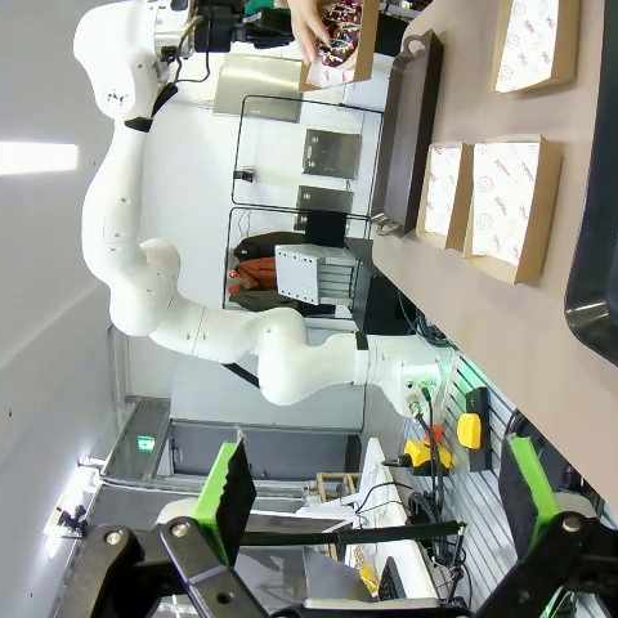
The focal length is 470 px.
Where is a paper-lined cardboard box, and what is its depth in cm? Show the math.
Location: (447, 180)
Edge pixels: (438, 246), (454, 142)
Size in the image = √((454 - 438)² + (246 - 142)²) = 105 px
Actual size ≈ 14.9 cm
Distance from the camera = focal length × actual size / size in the image = 470 × 14.9 / 105 = 66.7 cm
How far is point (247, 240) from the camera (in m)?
4.075
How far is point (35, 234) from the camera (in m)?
2.345
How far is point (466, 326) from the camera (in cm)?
59.2
